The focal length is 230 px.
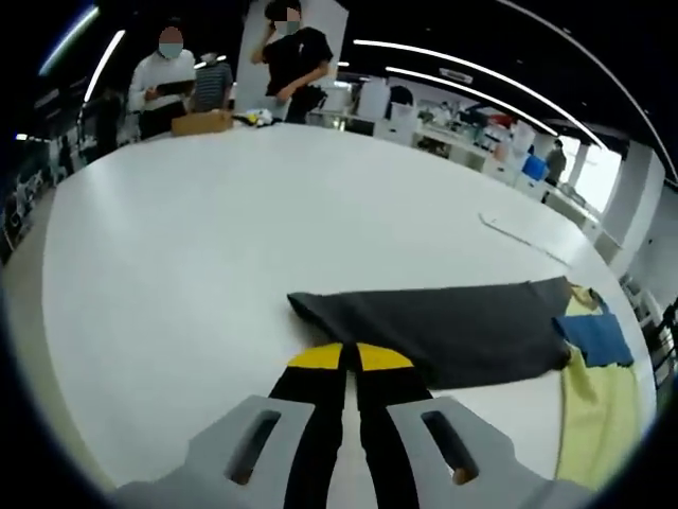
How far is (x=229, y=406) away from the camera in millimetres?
106

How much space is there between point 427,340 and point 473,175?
2.630ft

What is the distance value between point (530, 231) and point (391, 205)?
38.4 cm

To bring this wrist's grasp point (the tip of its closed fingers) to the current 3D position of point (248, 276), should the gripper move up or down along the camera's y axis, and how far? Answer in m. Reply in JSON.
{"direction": "up", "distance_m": 0.025}

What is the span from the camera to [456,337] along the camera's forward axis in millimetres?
177

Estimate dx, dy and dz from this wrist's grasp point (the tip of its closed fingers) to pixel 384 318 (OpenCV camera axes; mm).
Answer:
(32, 7, 56)

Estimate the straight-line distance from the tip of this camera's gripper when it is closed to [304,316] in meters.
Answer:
0.051

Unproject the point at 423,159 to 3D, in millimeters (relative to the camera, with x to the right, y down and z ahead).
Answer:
(275, -331, 754)

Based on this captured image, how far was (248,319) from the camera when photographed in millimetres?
165

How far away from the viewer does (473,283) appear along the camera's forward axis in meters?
0.242

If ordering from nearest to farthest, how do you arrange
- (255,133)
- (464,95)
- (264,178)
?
1. (264,178)
2. (255,133)
3. (464,95)

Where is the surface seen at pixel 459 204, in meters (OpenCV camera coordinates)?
(0.244, -0.100, 0.448)

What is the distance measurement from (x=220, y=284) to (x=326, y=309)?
106 mm

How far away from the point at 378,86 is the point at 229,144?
196.4 centimetres

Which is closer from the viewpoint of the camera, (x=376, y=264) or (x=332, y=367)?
(x=332, y=367)

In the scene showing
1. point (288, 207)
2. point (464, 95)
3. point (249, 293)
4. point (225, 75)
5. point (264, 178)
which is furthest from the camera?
point (464, 95)

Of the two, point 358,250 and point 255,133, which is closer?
point 358,250

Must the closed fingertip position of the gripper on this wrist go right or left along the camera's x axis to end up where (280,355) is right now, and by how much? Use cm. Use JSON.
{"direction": "left", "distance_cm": 4.7}

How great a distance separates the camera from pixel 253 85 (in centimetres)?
203.5

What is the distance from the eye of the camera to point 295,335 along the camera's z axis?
0.533ft

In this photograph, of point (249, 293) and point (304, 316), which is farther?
point (249, 293)

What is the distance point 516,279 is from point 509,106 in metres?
6.717

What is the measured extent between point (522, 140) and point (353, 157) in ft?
7.950

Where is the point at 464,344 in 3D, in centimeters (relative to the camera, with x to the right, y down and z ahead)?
(10.5, 8.6, 17.2)

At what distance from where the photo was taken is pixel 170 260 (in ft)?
0.636

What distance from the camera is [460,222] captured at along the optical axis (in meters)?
0.374

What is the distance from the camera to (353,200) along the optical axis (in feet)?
1.193
